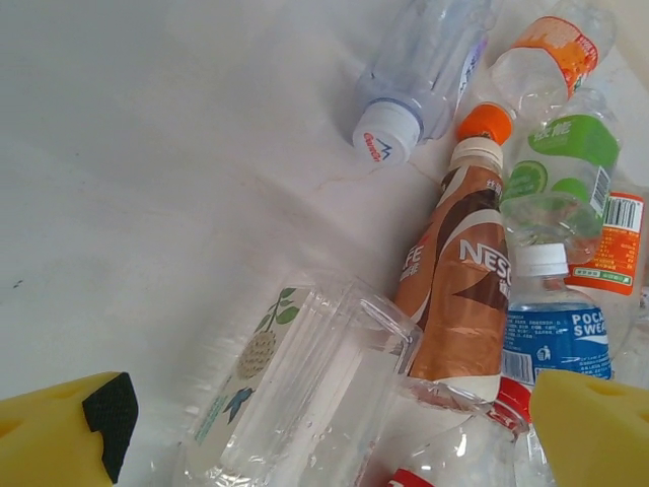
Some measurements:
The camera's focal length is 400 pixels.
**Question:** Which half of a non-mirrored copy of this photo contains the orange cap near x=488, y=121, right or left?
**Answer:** right

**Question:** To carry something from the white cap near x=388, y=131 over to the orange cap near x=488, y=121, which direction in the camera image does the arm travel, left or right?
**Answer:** right

